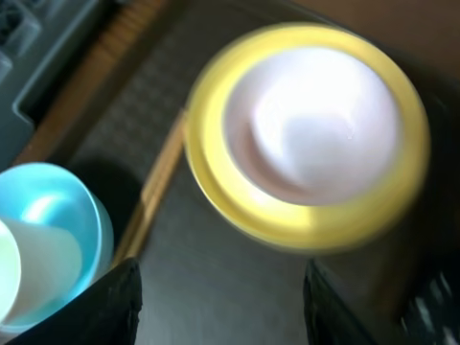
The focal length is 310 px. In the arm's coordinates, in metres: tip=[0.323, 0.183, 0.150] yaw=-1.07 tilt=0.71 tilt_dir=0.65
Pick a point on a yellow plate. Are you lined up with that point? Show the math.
Yellow plate: at (301, 228)
Where the gripper would land if it went straight down: (245, 268)
Error right in the picture ≈ 0.043 m
Error up in the picture ≈ 0.029 m
Picture right, in the arm's axes = (cos(yaw), sin(yaw)) = (cos(-1.07), sin(-1.07)) = (0.480, -0.877)
Picture up, in the arm's axes = (-sin(yaw), cos(yaw)) = (0.877, 0.480)
Move = error right × picture right + error up × picture up = 0.043 × (0.480, -0.877) + 0.029 × (0.877, 0.480) = (0.046, -0.024) m
New position = tip + move = (0.323, 0.183) + (0.046, -0.024) = (0.369, 0.159) m
Length of the move = √(0.046² + (-0.024)²) = 0.052 m
Lined up (within 0.02 m)? 0.052 ≥ 0.02, so no
